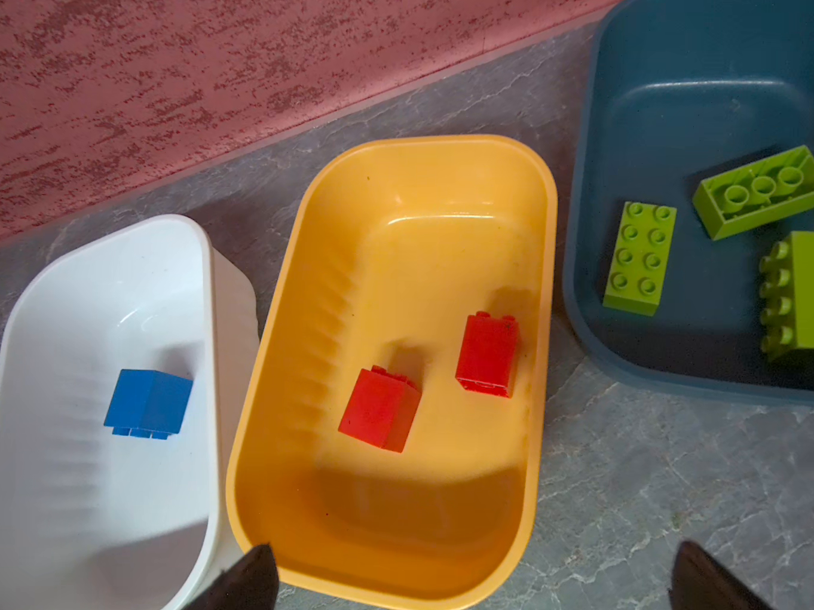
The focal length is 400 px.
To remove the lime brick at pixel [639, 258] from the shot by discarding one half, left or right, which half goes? Right.
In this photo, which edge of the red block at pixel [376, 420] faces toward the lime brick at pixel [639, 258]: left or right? Right.
